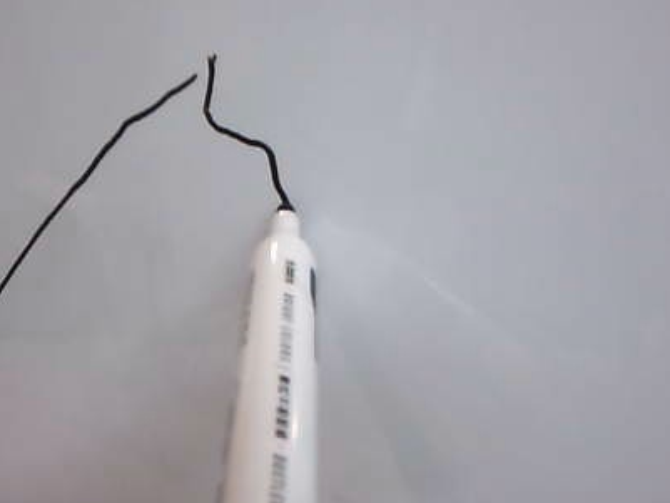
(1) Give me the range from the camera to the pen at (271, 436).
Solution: 11.2 cm
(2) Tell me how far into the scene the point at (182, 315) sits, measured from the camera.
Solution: 21.4 cm
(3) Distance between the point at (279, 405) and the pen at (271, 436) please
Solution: 0.7 cm
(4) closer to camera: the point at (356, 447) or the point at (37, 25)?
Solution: The point at (356, 447)
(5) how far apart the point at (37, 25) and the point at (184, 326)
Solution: 9.9 cm
